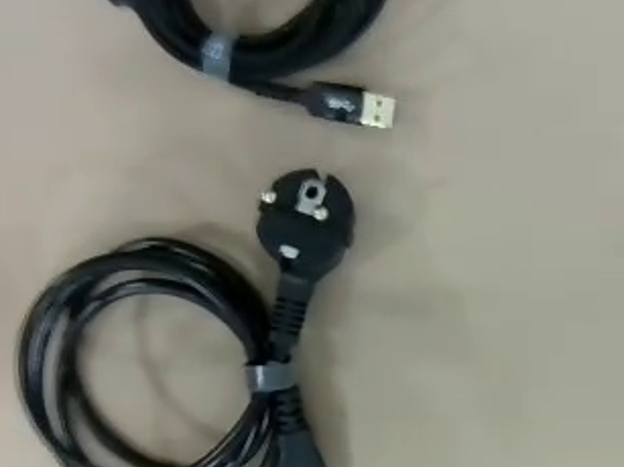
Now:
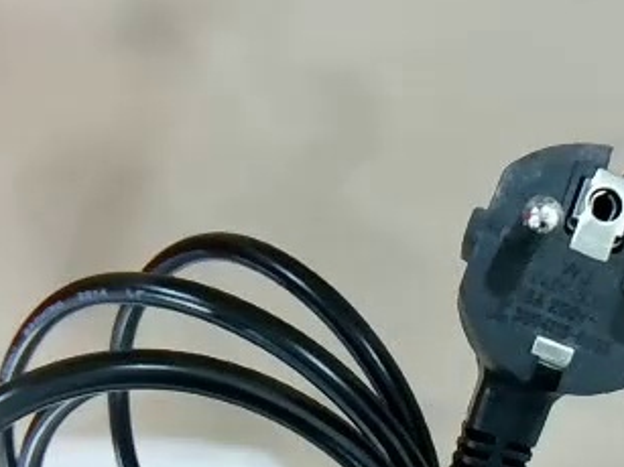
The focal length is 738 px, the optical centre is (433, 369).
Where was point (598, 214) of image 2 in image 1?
moved
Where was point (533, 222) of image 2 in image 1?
moved
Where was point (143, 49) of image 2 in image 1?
out of view
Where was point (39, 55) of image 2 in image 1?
out of view
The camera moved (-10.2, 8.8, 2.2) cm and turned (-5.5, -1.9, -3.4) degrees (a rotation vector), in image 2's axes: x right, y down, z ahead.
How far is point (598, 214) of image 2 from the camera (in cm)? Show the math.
Same point in image 1: it moved, so can't triangulate
Depth by eye ~ 10.7 cm
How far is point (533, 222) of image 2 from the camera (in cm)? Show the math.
Same point in image 1: it moved, so can't triangulate
Depth by eye ~ 10.5 cm
